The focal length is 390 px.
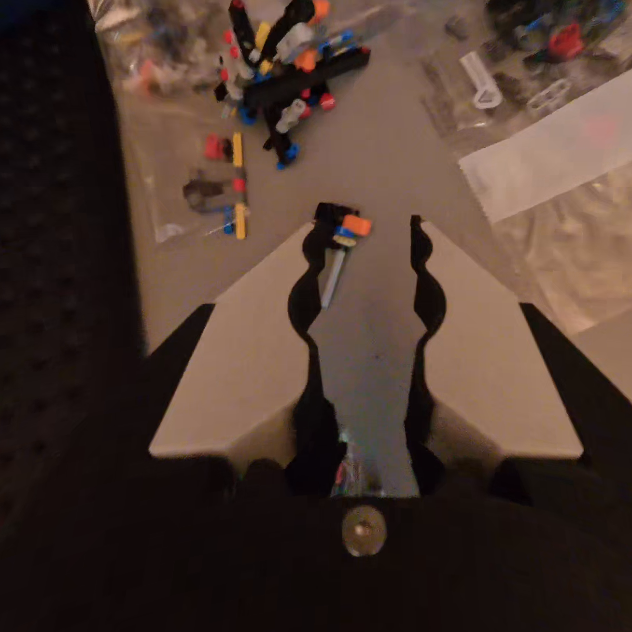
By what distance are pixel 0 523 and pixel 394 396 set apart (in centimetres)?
21.1

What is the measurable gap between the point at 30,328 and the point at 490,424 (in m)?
0.267

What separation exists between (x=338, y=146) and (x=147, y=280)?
14.3 centimetres

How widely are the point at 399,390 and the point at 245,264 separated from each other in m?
0.113

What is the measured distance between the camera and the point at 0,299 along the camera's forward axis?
26.3 cm

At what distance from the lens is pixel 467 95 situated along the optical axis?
0.650 feet

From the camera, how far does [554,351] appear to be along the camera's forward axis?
77mm

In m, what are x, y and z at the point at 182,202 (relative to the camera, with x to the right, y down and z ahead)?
(-0.082, -0.075, 0.252)

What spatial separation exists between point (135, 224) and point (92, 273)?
0.135ft

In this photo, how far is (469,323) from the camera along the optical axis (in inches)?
3.34

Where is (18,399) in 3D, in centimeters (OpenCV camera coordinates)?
(-16.0, 4.1, 24.8)

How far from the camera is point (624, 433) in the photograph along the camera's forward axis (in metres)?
0.062

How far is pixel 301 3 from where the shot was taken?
16.1 cm

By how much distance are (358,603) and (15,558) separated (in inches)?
1.75

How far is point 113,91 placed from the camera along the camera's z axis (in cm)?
28.4

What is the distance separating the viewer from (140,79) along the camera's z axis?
0.868ft

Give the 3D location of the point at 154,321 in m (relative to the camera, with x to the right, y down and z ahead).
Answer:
(-0.093, 0.000, 0.250)

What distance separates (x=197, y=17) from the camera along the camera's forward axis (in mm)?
255
